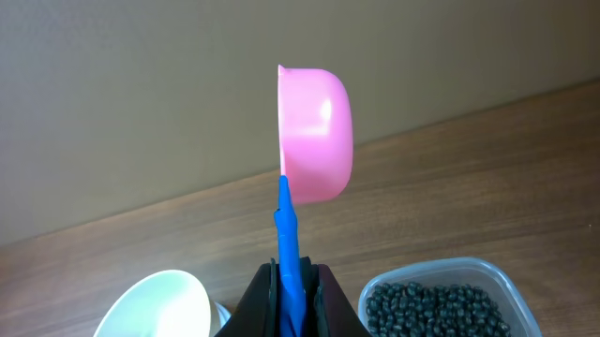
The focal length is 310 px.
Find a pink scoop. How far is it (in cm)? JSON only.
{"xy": [313, 104], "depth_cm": 12.9}
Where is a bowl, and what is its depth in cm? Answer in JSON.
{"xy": [459, 271], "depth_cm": 33.7}
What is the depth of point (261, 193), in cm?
59.7
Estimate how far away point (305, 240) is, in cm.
49.7
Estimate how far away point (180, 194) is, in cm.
67.1
